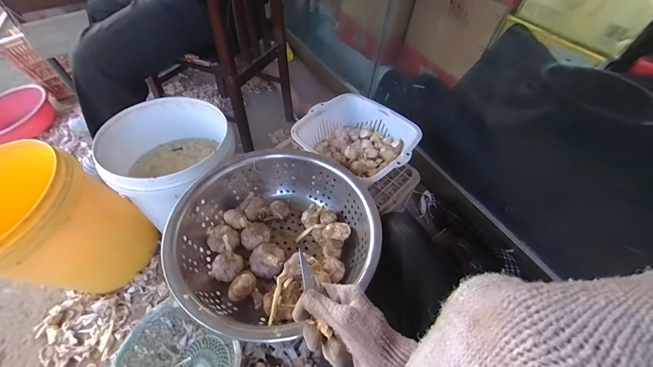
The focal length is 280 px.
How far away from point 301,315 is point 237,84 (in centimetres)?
77.9

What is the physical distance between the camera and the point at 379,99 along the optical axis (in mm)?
1060

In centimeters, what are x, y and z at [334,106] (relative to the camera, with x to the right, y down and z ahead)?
(2.4, -22.0, 79.5)

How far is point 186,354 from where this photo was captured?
727 millimetres

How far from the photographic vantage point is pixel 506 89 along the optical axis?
88.1cm

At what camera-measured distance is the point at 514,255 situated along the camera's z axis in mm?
743

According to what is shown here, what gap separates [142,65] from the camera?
2.660 ft

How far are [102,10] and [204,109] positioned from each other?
0.72 metres

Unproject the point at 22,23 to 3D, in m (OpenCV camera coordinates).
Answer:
(-1.114, -0.586, 1.026)

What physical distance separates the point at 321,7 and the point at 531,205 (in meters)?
1.59

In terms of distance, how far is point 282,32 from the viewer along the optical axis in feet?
3.50

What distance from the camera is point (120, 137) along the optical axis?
745 mm

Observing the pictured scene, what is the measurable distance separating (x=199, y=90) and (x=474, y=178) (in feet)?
4.51

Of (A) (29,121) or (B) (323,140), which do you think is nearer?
(B) (323,140)

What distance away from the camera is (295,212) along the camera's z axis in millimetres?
644

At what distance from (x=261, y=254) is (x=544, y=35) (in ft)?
2.85

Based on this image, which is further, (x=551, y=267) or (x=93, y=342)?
(x=93, y=342)

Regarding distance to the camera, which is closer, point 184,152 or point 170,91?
point 184,152

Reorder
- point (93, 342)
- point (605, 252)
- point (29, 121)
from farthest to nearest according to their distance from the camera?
point (29, 121) > point (93, 342) > point (605, 252)

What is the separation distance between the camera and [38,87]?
144.3 centimetres

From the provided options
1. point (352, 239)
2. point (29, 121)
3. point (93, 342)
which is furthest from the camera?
point (29, 121)

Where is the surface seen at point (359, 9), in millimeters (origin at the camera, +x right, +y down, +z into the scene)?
(137, -715, 1151)

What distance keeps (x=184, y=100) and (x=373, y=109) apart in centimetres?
55.5
